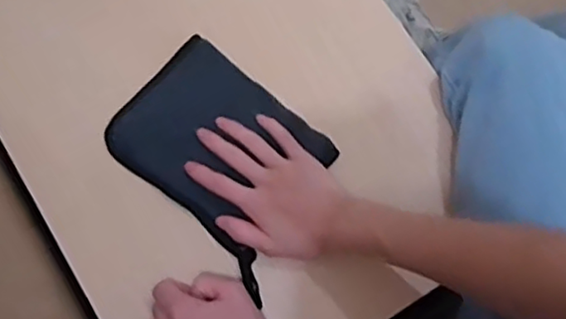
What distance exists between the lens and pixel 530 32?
0.582 meters

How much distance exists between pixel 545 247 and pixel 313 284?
23.5 cm

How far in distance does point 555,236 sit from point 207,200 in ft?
1.025

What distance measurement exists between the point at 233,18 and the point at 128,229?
0.248 m

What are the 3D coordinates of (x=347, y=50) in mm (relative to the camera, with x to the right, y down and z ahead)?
(65, -110, 654)

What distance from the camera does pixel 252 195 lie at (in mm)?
597

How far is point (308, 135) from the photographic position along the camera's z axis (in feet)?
2.051

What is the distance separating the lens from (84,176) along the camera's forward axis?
0.649m

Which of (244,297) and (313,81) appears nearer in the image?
(244,297)

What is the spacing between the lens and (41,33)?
68.6cm

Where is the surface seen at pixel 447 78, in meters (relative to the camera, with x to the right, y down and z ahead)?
(0.160, -0.079, 0.624)

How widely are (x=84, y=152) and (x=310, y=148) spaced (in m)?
0.228

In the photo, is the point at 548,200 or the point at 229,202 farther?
the point at 229,202

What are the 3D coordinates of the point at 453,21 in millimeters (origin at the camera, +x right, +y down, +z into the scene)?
(333, -270, 1258)

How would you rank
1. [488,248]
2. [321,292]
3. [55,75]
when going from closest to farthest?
[488,248], [321,292], [55,75]

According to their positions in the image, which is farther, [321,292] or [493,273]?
[321,292]

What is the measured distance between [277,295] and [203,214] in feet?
0.334

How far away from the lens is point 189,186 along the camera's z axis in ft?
2.016

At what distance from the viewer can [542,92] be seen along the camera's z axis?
1.811 ft

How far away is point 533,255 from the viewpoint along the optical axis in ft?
1.419

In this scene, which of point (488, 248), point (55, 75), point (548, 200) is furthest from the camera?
point (55, 75)

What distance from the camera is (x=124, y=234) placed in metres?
0.636

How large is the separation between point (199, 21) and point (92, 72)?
125 mm
